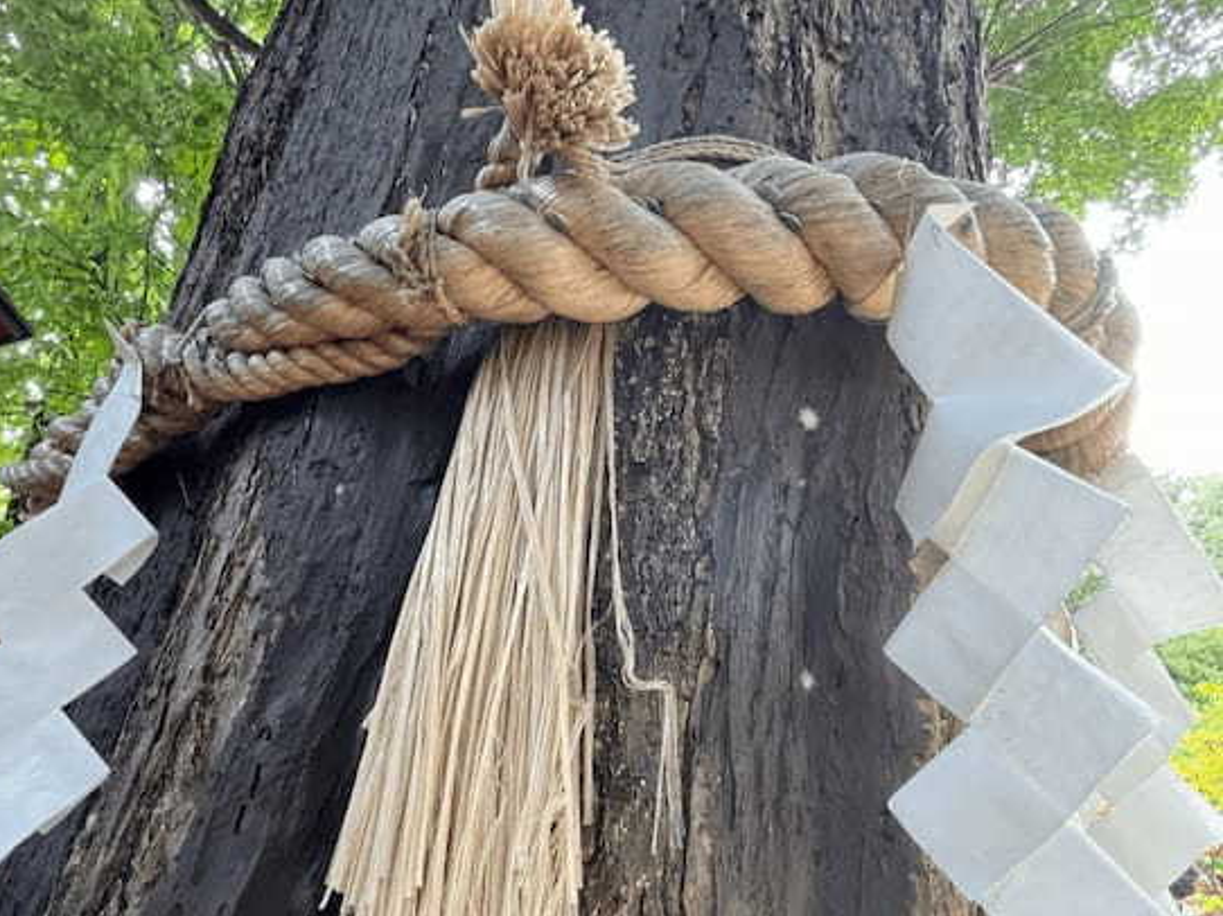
How far away does the loose straw fiber at [497, 693] sit from the point where this was shot?
Answer: I'd estimate 64.4 centimetres.
Assess if the twisted straw rope at [596, 278] is at a larger distance from the camera than the white zigzag paper streamer at [25, 673].
Answer: no
How far is the rope knot at [547, 80] from where the picture was taken?
Answer: It's roughly 64.8 centimetres from the lens.
the spot at [691, 407] further than 90 centimetres from cam
Answer: no
